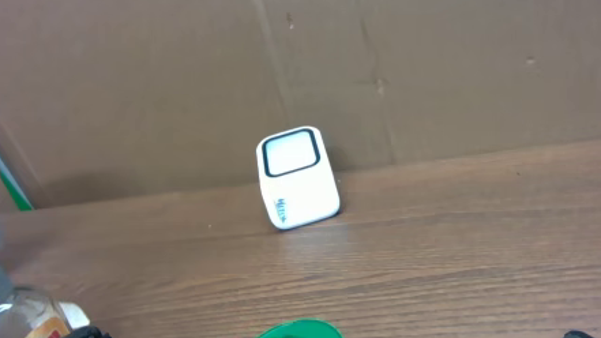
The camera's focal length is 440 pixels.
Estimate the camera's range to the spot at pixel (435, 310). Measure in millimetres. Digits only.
350
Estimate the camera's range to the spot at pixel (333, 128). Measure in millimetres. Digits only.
659
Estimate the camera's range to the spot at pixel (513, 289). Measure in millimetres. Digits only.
342
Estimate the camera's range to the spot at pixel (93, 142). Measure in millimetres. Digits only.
879
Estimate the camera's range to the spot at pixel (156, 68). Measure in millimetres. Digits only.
734
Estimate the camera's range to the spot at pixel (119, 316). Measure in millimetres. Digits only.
487
